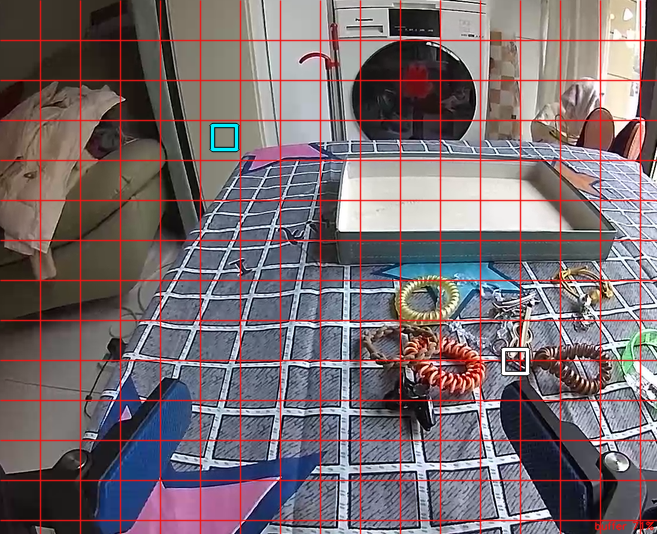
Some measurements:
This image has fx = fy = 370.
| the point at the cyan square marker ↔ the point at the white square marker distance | 1.145 m |
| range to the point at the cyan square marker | 1.144 m |
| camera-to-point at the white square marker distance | 0.230 m |
